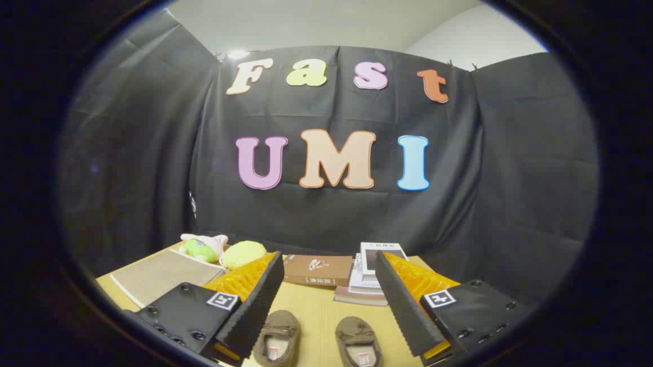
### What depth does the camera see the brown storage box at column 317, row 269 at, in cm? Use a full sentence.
Looking through the camera, the brown storage box at column 317, row 269 is about 56.7 centimetres away.

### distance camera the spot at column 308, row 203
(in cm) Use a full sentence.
From where the picture was taken, the spot at column 308, row 203 is about 93.6 centimetres away.

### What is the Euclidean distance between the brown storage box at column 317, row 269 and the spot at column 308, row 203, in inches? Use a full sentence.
The distance from the brown storage box at column 317, row 269 to the spot at column 308, row 203 is 17.0 inches.

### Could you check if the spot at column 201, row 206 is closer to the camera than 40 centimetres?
No.

